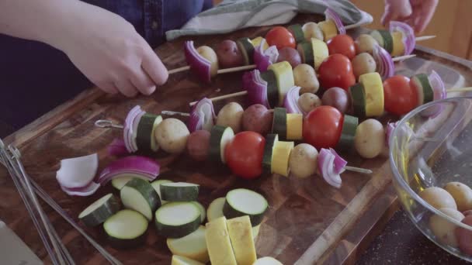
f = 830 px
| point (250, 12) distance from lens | 38.5 in |
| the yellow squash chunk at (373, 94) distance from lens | 32.5 in |
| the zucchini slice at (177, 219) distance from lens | 27.8 in |
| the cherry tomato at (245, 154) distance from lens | 30.2 in |
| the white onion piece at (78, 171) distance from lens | 30.4 in |
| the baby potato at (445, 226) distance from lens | 26.6 in |
